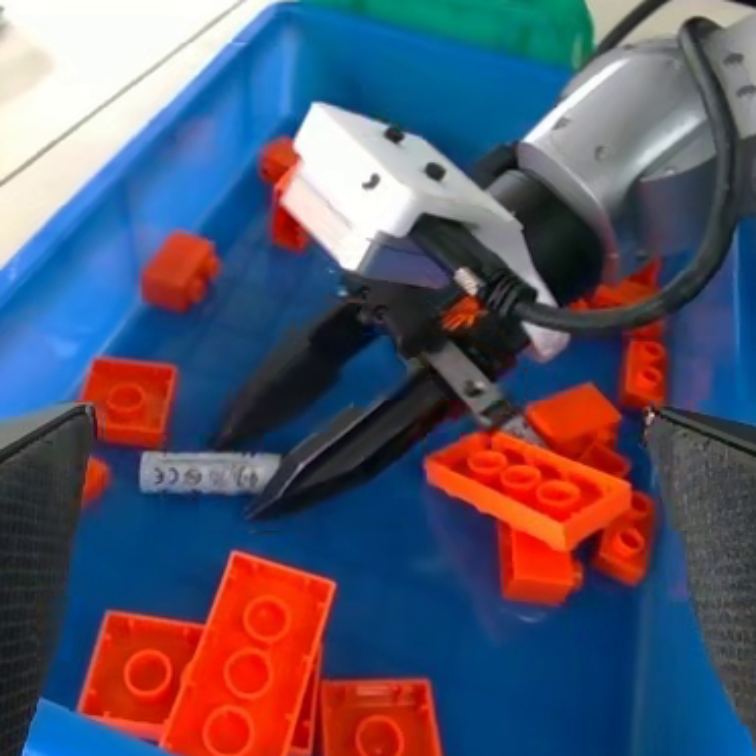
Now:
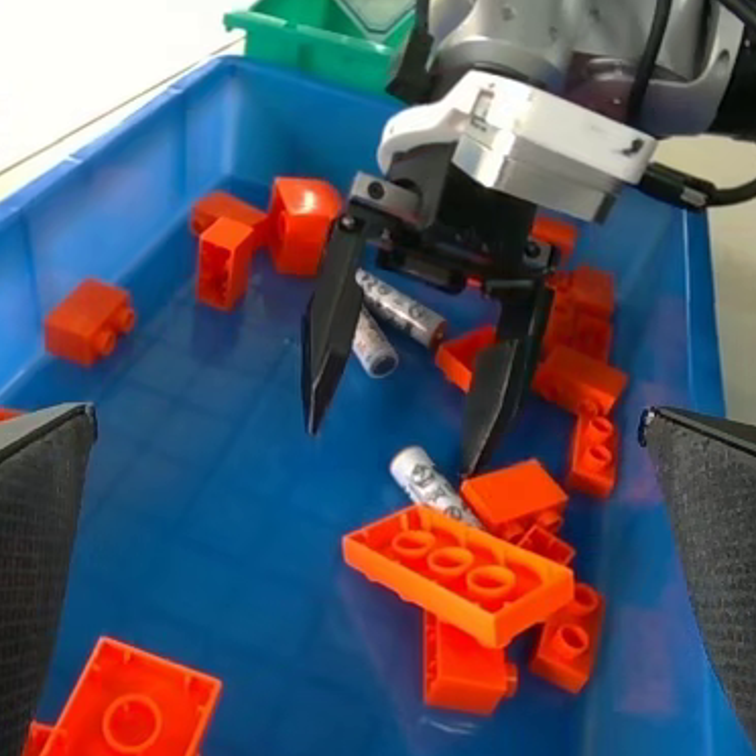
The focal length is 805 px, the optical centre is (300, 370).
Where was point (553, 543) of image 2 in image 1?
[611, 457]
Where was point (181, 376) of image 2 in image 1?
[267, 318]
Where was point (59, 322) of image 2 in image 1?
[155, 274]
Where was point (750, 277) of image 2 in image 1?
out of view
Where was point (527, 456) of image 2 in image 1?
[584, 379]
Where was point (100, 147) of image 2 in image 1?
[181, 108]
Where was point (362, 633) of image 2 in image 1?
[445, 539]
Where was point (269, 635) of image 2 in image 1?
[365, 543]
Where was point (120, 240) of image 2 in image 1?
[200, 192]
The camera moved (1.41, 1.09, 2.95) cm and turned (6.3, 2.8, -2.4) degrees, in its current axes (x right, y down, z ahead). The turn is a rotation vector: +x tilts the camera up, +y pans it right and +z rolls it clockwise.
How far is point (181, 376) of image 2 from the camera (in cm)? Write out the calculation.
Match in image 1: (267, 318)
Lens distortion: small
With the camera's turn undone = (267, 318) rotated by (-6.3, -2.8, 2.4) degrees = (228, 404)
Shift in x = 228 - 181 = 47 px
Pixels from centre = 228 - 300 = -72 px
Depth = (focal length · move right - pixels from centre · move ahead) / shift = (805 · 1.41 - (-72) · 2.95) / 47 = (1135.05 - (-212.4)) / 47 = 1347.45 / 47 = 28.7 cm
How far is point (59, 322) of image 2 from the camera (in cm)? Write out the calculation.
Match in image 1: (155, 274)
Lens distortion: small
With the camera's turn undone = (155, 274) rotated by (-6.3, -2.8, 2.4) degrees = (118, 356)
Shift in x = 118 - 59 = 59 px
Pixels from centre = 118 - 300 = -182 px
Depth = (focal length · move right - pixels from centre · move ahead) / shift = (805 · 1.41 - (-182) · 2.95) / 59 = (1135.05 - (-536.9)) / 59 = 1671.95 / 59 = 28.3 cm
